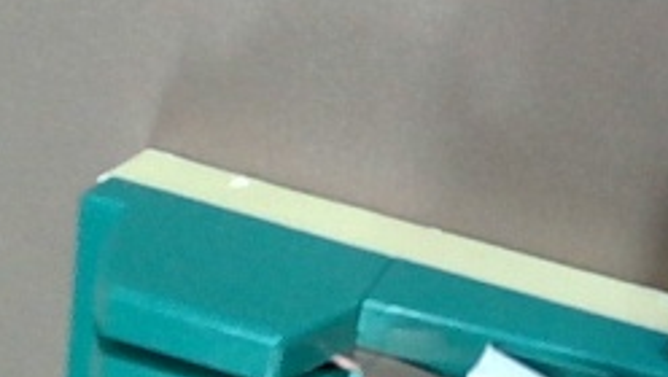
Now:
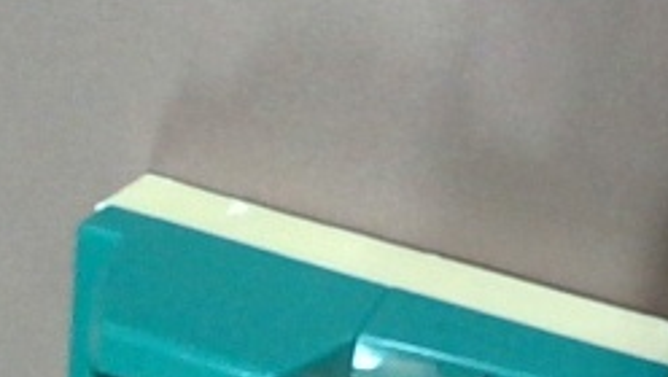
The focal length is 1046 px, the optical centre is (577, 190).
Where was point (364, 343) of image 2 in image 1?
[370, 309]
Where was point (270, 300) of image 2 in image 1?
[271, 272]
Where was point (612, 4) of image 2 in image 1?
out of view
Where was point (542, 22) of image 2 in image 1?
out of view
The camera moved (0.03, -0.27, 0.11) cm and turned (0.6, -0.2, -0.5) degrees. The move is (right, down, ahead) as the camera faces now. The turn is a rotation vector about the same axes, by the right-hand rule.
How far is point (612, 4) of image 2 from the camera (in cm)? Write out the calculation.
In image 1: out of view, so can't triangulate
Estimated depth ≈ 16.8 cm
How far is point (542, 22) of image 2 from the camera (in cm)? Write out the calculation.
In image 1: out of view, so can't triangulate
Estimated depth ≈ 17.1 cm
